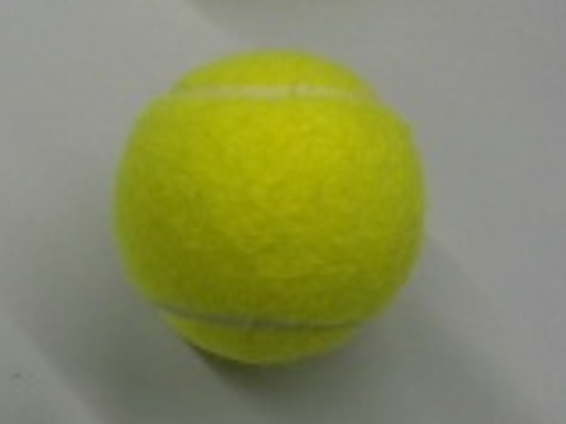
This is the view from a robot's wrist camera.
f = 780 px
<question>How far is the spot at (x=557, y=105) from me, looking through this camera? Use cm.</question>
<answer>25.3 centimetres.</answer>
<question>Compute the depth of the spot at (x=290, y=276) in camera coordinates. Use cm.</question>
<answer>14.1 centimetres.</answer>
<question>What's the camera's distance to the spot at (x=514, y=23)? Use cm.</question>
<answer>26.8 centimetres.</answer>
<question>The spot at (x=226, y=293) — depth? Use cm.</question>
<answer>14.3 centimetres.</answer>
